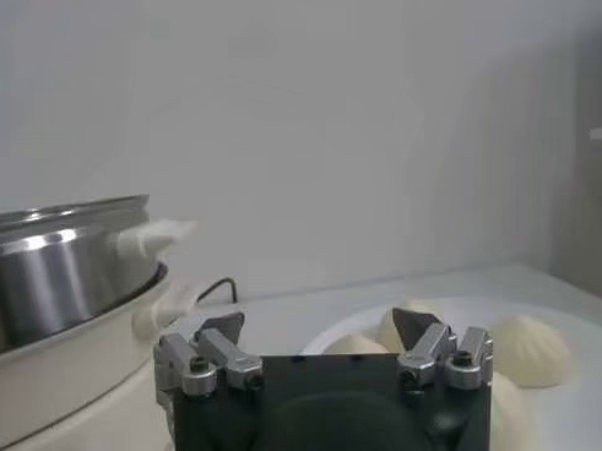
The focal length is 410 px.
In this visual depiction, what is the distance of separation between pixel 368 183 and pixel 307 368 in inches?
22.70

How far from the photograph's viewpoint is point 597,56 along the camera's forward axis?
70.8 centimetres

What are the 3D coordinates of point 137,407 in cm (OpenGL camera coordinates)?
(-12.2, -13.7, -30.5)

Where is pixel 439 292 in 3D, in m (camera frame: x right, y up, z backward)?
(0.220, -0.106, -0.636)

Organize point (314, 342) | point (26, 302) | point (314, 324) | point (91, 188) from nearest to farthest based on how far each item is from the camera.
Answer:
1. point (26, 302)
2. point (314, 342)
3. point (314, 324)
4. point (91, 188)

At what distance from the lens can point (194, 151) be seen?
670 millimetres

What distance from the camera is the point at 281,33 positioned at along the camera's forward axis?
25.72 inches

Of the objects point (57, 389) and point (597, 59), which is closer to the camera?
point (57, 389)

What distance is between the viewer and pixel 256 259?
70.5 cm

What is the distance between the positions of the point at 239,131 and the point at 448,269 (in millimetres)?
444

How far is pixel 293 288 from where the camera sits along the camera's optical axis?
0.718 metres

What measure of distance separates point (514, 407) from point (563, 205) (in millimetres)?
570

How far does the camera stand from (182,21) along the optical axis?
2.085 ft

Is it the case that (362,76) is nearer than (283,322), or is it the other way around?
(283,322)

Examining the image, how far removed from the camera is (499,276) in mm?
673

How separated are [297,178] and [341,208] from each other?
3.67 inches

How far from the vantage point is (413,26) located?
671mm
